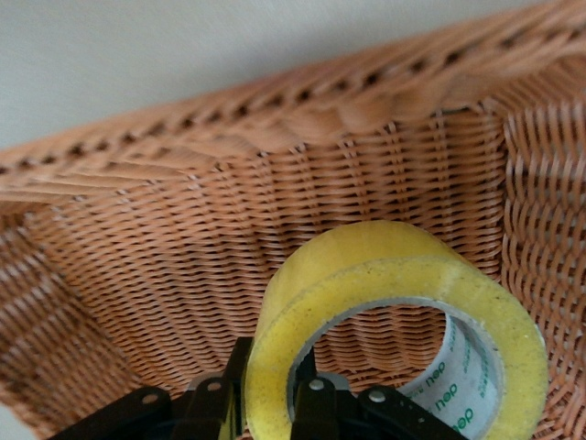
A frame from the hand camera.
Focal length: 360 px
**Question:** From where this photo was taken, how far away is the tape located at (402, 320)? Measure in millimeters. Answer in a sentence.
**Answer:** In camera coordinates, the tape located at (402, 320) has a depth of 223 millimeters.

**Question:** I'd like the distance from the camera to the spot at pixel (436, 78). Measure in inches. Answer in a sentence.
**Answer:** From the viewpoint of this photo, the spot at pixel (436, 78) is 4.1 inches away.

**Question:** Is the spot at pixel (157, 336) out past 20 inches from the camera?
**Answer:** no

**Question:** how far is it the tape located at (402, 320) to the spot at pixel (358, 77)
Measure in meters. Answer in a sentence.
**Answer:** Between the tape located at (402, 320) and the spot at pixel (358, 77), the distance is 0.163 meters.

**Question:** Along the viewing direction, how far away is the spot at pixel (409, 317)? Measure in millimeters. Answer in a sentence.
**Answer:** In this image, the depth of the spot at pixel (409, 317) is roughly 221 millimeters.

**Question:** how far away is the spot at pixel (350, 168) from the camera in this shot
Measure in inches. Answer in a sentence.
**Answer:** Along the camera's viewing axis, the spot at pixel (350, 168) is 7.0 inches out.

